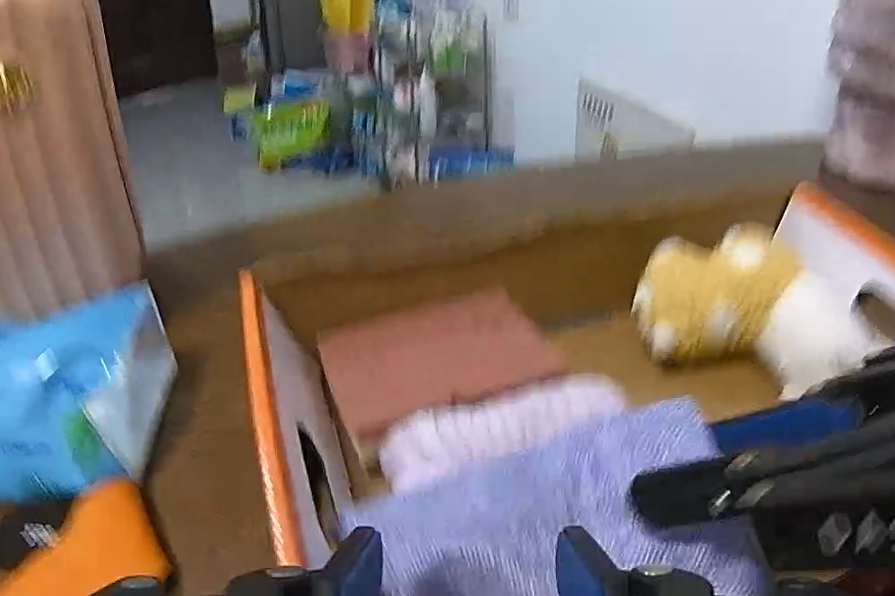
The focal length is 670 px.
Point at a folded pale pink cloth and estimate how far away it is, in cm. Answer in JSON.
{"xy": [501, 426], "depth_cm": 25.7}
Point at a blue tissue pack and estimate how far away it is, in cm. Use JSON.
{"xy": [35, 408], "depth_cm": 26.2}
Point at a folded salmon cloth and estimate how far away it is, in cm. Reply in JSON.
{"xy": [438, 354], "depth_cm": 31.0}
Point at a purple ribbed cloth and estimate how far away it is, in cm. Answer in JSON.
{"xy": [546, 497], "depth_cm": 22.4}
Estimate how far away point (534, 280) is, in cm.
35.4
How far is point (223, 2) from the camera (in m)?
3.69
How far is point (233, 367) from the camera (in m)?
0.36
